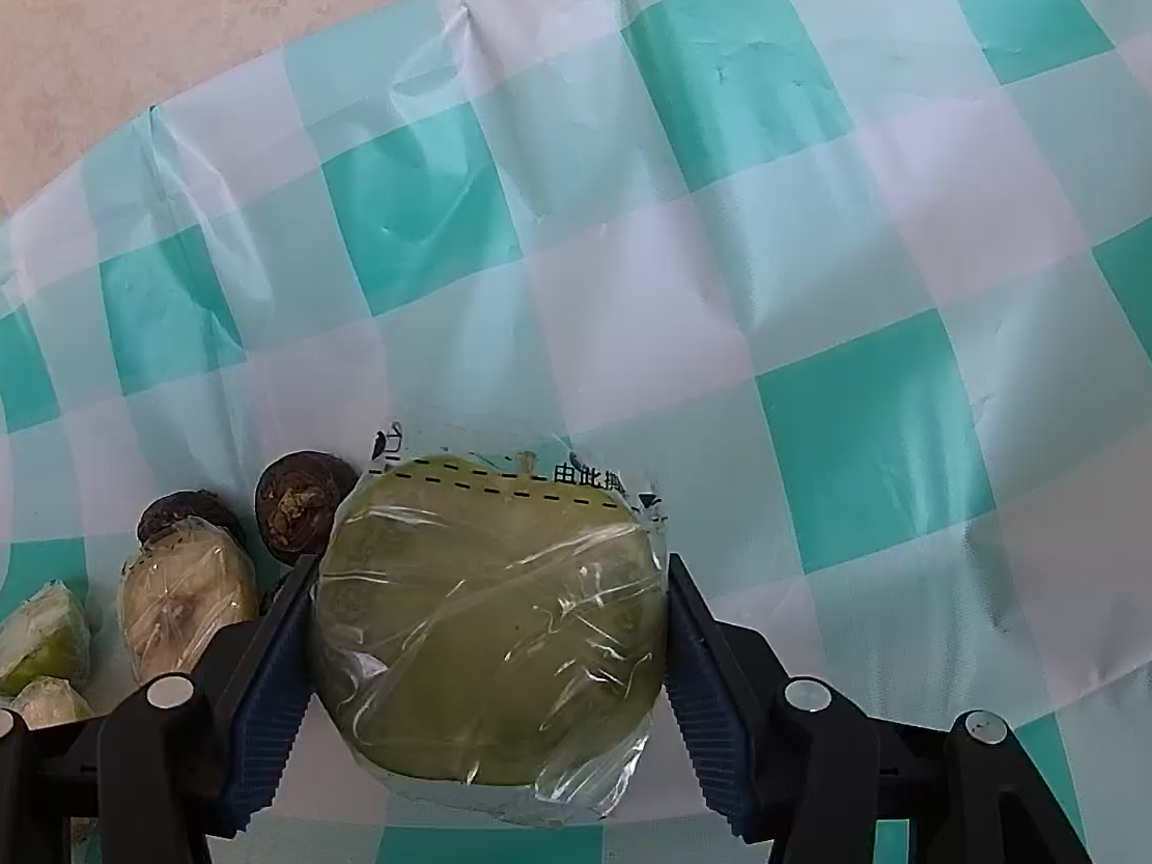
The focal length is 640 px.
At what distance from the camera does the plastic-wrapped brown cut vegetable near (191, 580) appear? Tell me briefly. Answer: The distance between the lens and the plastic-wrapped brown cut vegetable near (191, 580) is 0.187 metres.
